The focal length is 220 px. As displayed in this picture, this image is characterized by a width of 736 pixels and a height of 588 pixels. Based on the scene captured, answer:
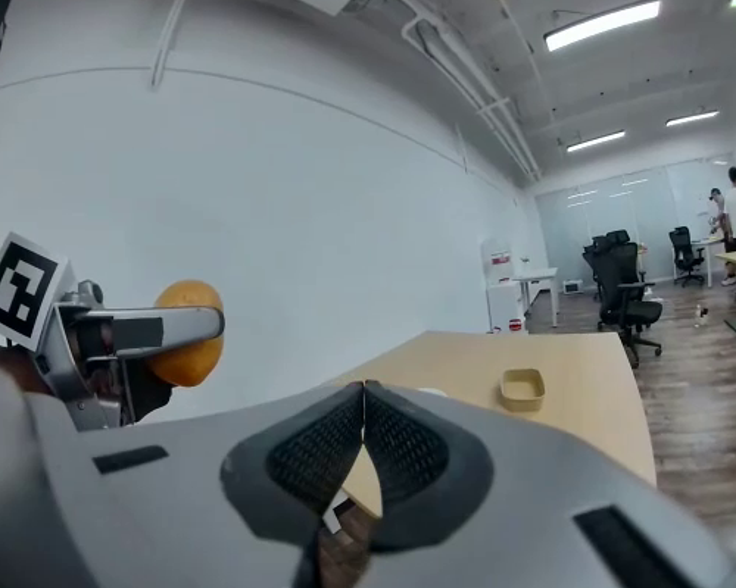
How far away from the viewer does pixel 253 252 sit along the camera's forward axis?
697mm

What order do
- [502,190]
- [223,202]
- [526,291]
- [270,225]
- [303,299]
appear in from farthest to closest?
1. [526,291]
2. [502,190]
3. [303,299]
4. [270,225]
5. [223,202]

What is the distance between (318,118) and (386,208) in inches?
22.71

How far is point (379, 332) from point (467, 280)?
107.6cm

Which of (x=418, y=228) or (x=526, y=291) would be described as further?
(x=526, y=291)

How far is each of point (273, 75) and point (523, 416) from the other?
1.54 metres

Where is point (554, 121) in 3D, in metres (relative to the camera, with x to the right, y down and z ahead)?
(3.428, -3.039, 2.572)

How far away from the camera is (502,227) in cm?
262.9

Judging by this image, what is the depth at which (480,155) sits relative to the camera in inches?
93.82

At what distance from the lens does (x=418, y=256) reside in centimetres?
130.8

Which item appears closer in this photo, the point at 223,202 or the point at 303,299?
the point at 223,202

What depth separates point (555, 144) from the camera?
3.10 meters

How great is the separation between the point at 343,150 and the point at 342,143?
0.140 feet

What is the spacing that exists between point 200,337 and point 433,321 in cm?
137.2

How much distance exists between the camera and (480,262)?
1.98 m

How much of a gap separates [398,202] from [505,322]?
159.8 cm

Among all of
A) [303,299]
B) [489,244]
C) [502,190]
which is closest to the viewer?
[303,299]

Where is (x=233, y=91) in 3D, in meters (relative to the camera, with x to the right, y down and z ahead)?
(-0.545, -0.789, 0.586)

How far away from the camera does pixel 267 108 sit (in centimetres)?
68.7

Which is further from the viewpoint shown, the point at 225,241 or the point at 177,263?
the point at 225,241

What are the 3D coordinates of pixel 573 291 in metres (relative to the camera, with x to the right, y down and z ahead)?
(4.123, 0.063, 3.528)

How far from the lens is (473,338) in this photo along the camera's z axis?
1.05 m

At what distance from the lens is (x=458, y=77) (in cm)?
122.7
